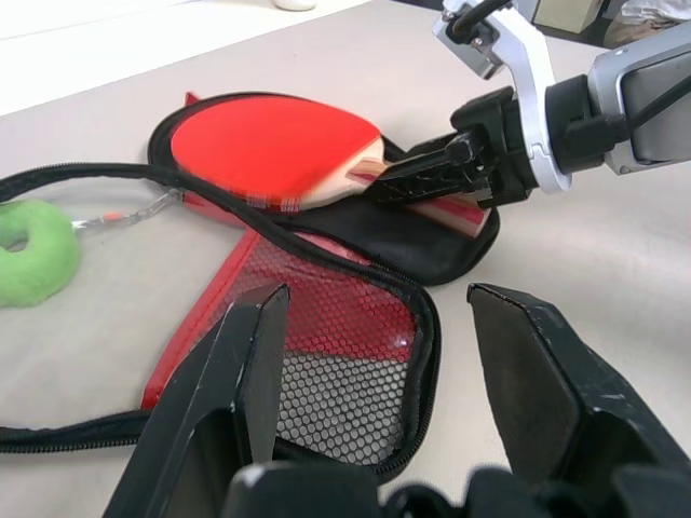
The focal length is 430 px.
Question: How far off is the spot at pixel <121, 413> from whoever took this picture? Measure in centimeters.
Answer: Roughly 16.5 cm from the viewpoint.

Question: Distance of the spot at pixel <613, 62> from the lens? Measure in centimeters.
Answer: Its depth is about 18.9 cm.

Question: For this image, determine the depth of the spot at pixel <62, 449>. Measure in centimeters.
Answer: Maybe 15.5 cm.

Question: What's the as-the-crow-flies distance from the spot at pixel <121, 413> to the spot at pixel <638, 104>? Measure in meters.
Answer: The distance is about 0.252 m.

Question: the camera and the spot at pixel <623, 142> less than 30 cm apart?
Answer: Yes.

